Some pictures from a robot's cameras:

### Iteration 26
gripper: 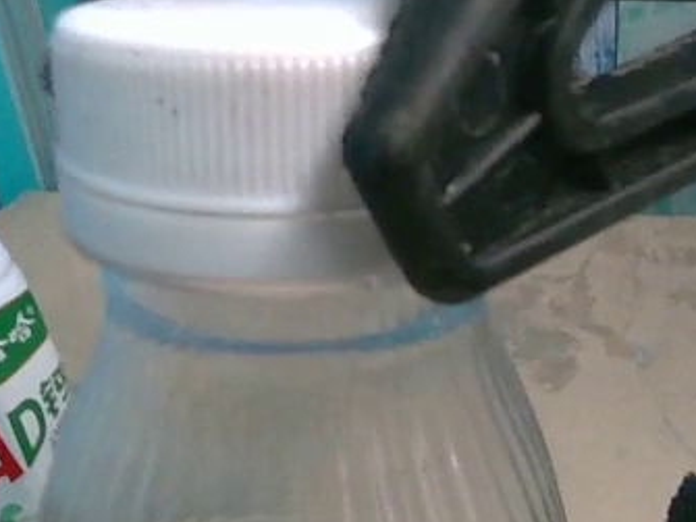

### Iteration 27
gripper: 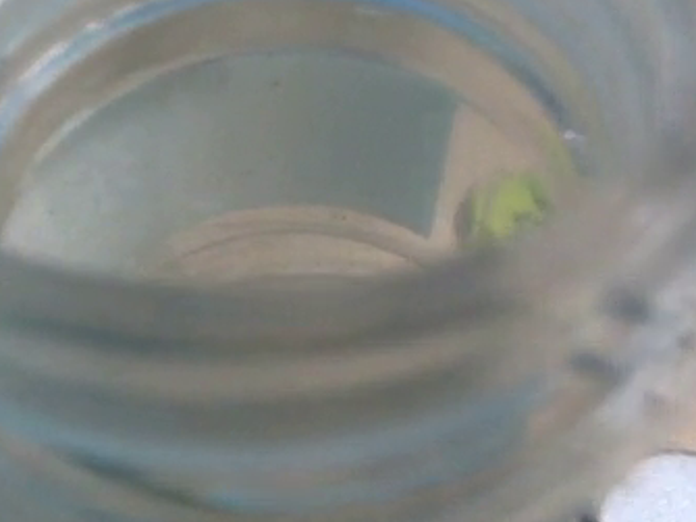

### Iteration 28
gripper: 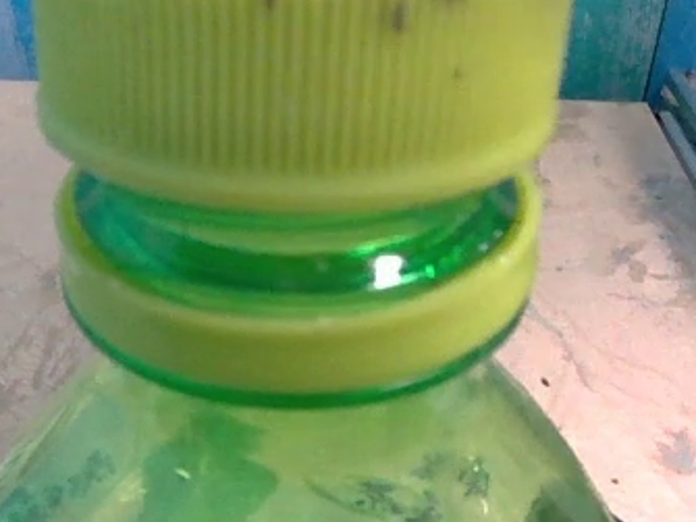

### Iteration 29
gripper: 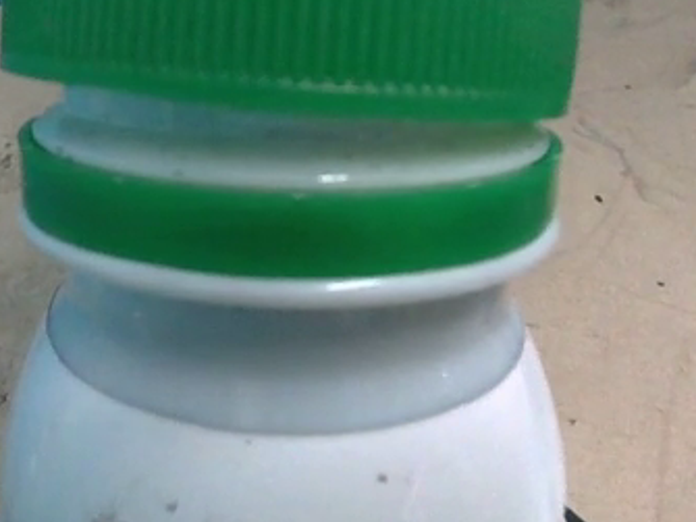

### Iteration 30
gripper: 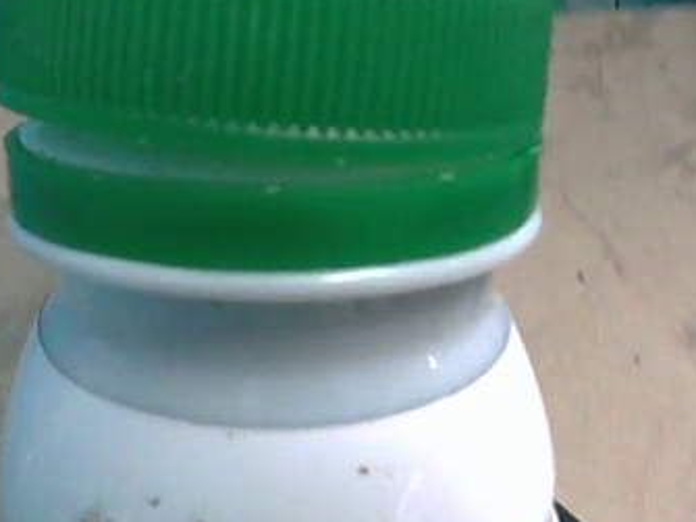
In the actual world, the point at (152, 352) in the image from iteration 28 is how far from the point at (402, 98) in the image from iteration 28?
My estimate is 2.7 centimeters.
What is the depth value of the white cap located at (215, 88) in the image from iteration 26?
I'd say 5.2 centimeters.
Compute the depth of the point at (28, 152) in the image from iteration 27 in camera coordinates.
About 22.7 centimeters from the camera.
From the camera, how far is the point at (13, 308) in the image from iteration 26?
Looks like 30.6 centimeters.
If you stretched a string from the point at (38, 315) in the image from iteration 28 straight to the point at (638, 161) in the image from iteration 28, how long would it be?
About 36.0 centimeters, straight-line.
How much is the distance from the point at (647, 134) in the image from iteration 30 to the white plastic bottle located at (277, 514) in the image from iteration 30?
My estimate is 43.9 centimeters.
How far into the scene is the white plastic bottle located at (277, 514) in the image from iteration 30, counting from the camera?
It's roughly 4.8 centimeters from the lens.
